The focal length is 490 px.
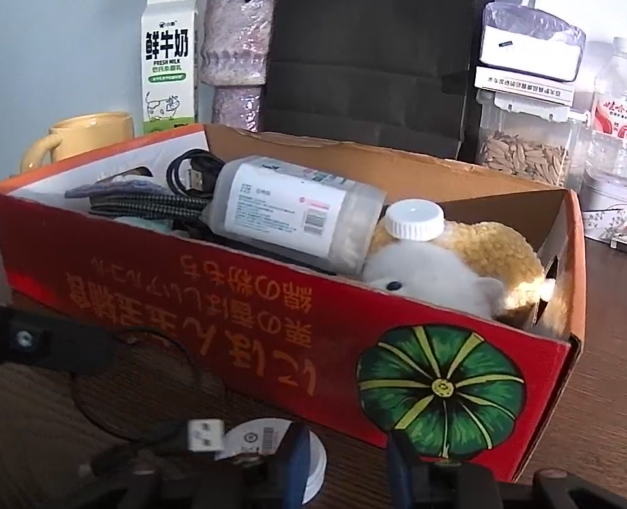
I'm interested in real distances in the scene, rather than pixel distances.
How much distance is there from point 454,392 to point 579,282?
2.66 inches

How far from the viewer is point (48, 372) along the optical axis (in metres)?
0.21

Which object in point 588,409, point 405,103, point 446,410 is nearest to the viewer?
point 446,410

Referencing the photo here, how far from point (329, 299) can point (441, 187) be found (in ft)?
0.74

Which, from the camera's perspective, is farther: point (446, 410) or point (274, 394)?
point (274, 394)

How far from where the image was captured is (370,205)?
0.23 m

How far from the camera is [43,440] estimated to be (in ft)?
0.56

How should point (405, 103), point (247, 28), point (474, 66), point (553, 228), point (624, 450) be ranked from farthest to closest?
point (247, 28) > point (405, 103) > point (474, 66) > point (553, 228) > point (624, 450)

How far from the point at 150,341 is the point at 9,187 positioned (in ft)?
0.52

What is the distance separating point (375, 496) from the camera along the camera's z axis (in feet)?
0.52

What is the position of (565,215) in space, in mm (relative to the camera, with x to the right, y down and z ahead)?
(156, -29, 275)

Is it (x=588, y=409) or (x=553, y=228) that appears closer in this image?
(x=588, y=409)

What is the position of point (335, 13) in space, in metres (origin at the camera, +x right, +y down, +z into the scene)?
(0.021, -0.293, 0.534)

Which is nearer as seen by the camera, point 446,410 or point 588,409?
point 446,410

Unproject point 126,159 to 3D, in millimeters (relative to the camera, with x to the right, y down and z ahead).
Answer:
(-149, -79, 363)

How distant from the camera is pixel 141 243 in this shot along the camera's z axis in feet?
0.64

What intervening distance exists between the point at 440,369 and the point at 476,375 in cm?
1.2

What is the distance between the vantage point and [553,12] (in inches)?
15.93

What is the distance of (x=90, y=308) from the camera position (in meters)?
0.24

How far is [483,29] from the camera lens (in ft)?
1.41

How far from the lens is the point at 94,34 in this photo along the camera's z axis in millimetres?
877

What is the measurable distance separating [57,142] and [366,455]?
0.43m

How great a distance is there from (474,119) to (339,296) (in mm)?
414
